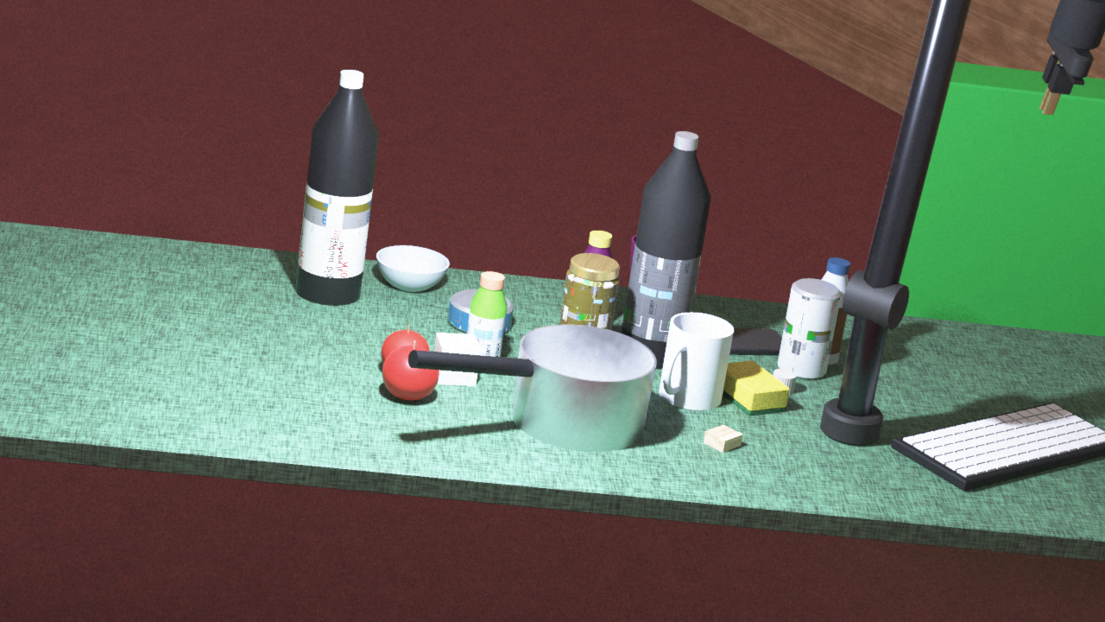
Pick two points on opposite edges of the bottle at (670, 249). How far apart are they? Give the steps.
Real size ≈ 8.6 cm
Edges: (635, 243), (701, 255)
Size in pixels = √((701 - 635)² + (255 - 243)²) = 67 px
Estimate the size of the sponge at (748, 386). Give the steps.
Real size ≈ 8.9 cm
Edges: (727, 370), (782, 411)
Size in pixels = √((782 - 727)² + (411 - 370)²) = 69 px
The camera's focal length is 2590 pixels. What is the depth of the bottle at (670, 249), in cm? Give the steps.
Distance = focal length · real size / size in pixels = 2590 · 8.6 / 67 = 332.4 cm
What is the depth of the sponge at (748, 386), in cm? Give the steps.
Distance = focal length · real size / size in pixels = 2590 · 8.9 / 69 = 334.1 cm
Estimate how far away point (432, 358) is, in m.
3.05
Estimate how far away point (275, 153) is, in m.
5.85
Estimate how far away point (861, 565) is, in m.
4.36
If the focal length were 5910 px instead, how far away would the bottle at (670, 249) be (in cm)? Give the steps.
Distance = focal length · real size / size in pixels = 5910 · 8.6 / 67 = 758.6 cm
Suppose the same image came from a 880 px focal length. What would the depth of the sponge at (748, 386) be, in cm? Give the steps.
Distance = focal length · real size / size in pixels = 880 · 8.9 / 69 = 113.5 cm
